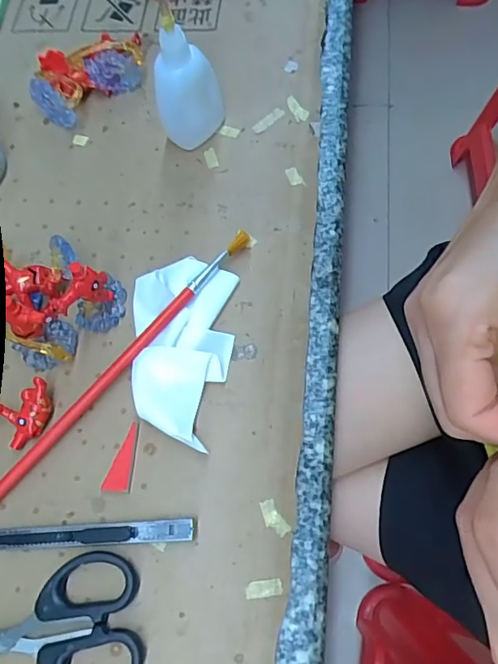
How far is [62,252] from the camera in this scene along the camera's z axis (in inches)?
12.30

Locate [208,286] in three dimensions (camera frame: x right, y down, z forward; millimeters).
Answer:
(-25, -28, 313)

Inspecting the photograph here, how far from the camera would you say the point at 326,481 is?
0.29 meters

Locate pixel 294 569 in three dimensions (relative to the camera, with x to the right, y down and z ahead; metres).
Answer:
(0.024, 0.126, 0.272)

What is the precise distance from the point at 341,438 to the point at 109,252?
24.1 cm

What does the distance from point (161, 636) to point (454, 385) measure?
19.5 cm

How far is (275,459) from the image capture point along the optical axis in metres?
0.28

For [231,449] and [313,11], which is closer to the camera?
[231,449]

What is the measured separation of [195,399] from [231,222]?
123mm

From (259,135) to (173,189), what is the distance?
71 millimetres

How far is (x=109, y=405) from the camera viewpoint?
0.997ft

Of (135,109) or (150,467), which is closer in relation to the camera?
(150,467)

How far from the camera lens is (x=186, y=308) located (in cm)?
31.0

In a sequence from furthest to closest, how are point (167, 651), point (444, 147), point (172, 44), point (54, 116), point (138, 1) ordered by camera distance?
point (444, 147) → point (138, 1) → point (54, 116) → point (172, 44) → point (167, 651)

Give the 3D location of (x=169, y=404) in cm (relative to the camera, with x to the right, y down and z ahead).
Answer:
(-4.4, 4.0, 27.9)

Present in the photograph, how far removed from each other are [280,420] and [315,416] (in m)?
0.02

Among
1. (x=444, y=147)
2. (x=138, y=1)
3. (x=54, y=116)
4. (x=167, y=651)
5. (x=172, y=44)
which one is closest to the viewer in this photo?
(x=167, y=651)

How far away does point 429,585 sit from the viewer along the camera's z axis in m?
0.42

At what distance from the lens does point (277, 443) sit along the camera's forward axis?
0.29 meters

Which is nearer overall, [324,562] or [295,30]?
[324,562]

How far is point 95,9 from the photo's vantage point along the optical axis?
0.43 meters

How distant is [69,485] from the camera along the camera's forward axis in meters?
0.29

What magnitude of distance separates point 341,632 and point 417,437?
64.2 centimetres
